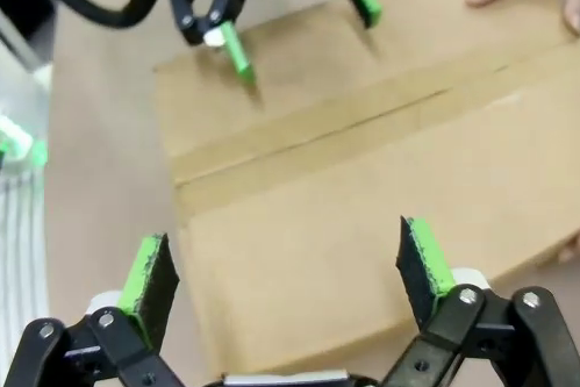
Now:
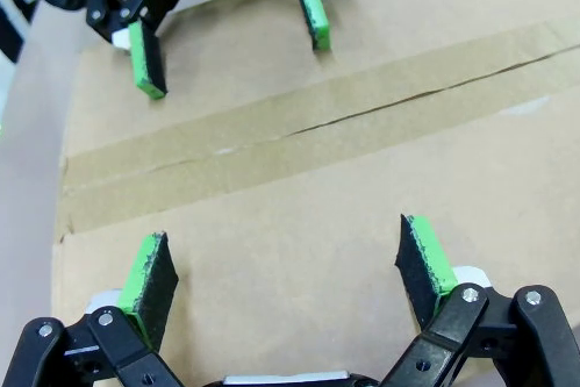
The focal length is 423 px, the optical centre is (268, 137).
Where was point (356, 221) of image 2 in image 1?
[411, 185]
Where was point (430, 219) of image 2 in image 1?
[458, 180]
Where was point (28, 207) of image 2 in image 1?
[97, 208]
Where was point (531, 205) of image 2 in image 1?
[523, 166]
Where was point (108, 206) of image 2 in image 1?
[224, 195]
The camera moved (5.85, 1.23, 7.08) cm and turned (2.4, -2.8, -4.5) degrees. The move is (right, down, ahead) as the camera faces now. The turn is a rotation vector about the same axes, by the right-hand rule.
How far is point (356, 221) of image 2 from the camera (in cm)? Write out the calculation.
Same point in image 1: (411, 185)
Lens distortion: too large to triangulate
Depth by eye ≈ 16.2 cm
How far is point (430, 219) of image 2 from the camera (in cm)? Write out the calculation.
Same point in image 1: (458, 180)
Lens distortion: too large to triangulate
Depth by eye ≈ 15.7 cm
